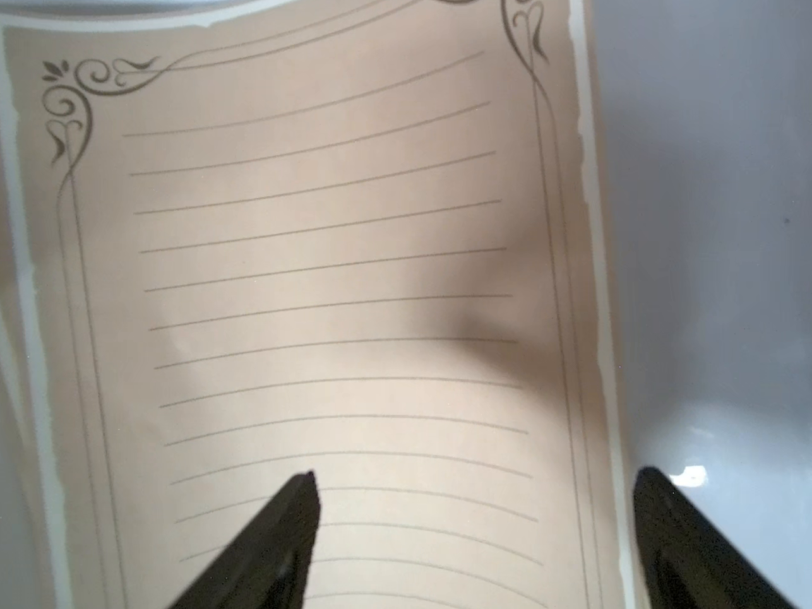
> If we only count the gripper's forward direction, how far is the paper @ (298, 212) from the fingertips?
0.065 metres
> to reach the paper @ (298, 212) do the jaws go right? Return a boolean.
False
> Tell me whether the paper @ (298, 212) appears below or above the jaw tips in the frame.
Above
